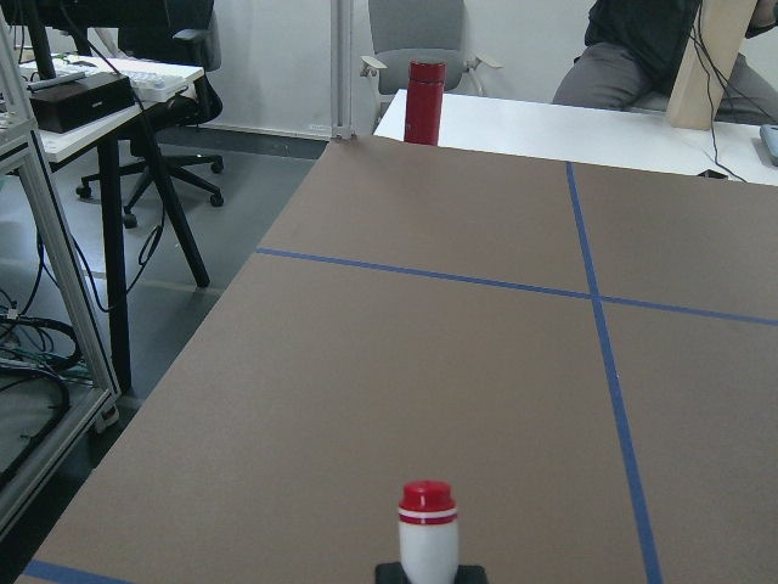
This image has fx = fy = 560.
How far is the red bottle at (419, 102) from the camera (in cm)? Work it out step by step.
True span ≈ 6.0 cm
Endpoints: (406, 101), (440, 104)
Apparent span = √((440 - 406)² + (104 - 101)²) = 34 px
Distance = focal length · true span / apparent span = 560 · 6.0 / 34 = 98.8 cm
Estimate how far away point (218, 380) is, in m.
0.501
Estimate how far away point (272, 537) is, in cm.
38.6
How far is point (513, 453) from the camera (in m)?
0.452
